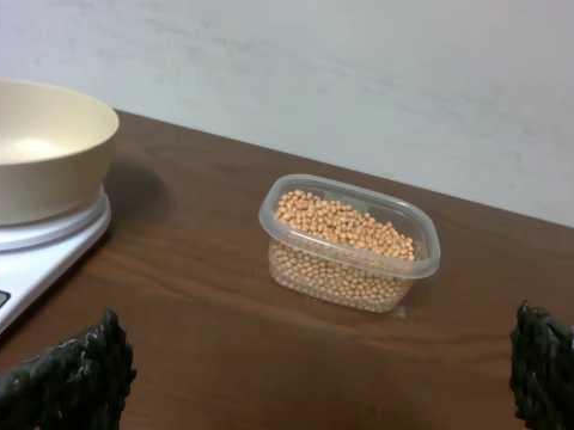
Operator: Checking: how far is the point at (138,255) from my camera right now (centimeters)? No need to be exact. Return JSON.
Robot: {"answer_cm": 36}
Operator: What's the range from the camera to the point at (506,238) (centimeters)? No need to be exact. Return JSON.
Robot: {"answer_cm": 52}
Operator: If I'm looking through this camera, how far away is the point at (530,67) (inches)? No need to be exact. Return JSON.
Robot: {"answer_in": 20}
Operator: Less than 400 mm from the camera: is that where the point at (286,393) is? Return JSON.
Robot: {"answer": true}
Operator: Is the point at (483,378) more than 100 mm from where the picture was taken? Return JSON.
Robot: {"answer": true}
